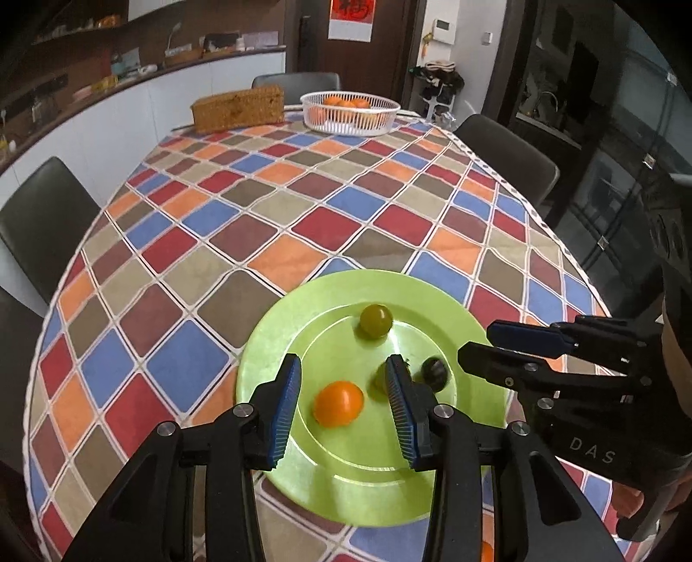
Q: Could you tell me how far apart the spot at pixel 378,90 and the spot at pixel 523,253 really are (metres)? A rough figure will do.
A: roughly 2.08 meters
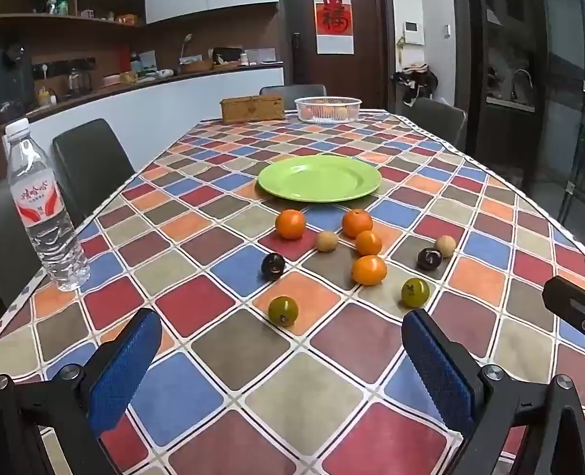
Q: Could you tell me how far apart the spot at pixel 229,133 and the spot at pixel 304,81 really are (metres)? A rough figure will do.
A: roughly 1.72 meters
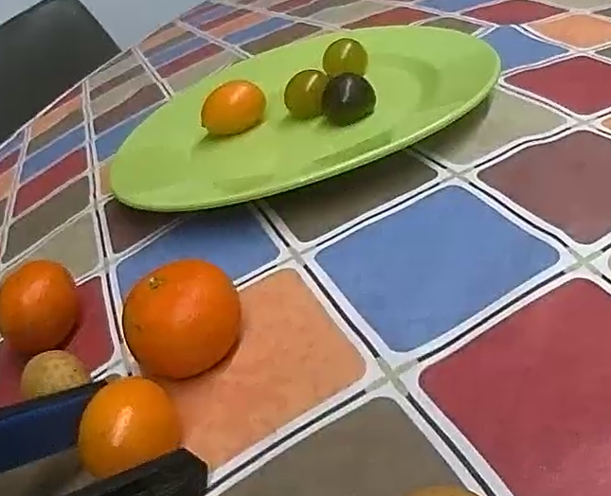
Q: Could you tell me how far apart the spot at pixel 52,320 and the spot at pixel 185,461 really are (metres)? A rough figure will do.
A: roughly 0.11 meters
